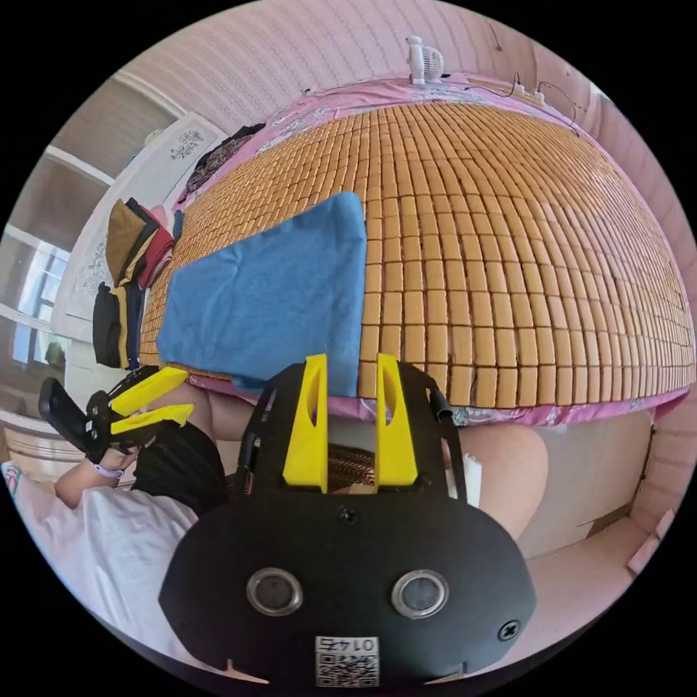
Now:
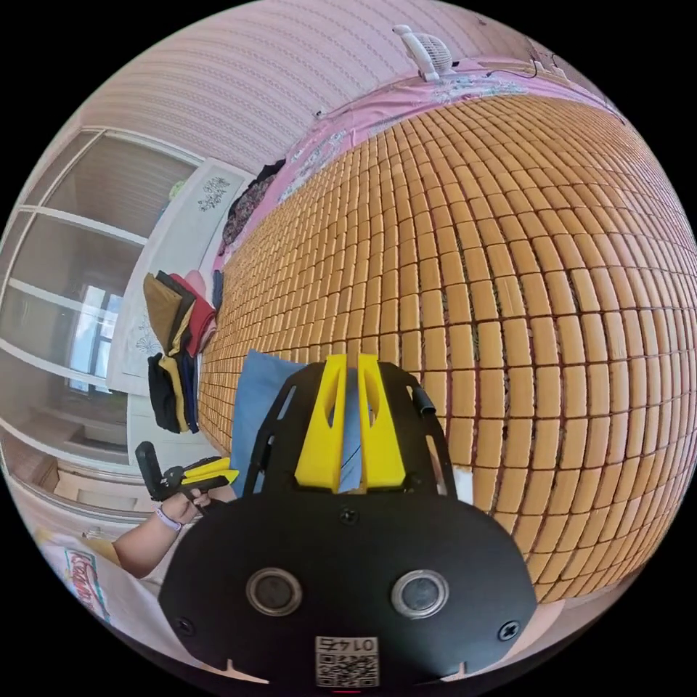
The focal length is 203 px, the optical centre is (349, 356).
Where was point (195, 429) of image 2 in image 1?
[135, 365]
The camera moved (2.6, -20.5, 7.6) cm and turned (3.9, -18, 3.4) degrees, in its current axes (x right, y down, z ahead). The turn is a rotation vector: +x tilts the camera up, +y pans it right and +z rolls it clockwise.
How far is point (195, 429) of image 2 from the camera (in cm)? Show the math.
Same point in image 1: (135, 365)
Lens distortion: too large to triangulate
Depth ≈ 77.0 cm
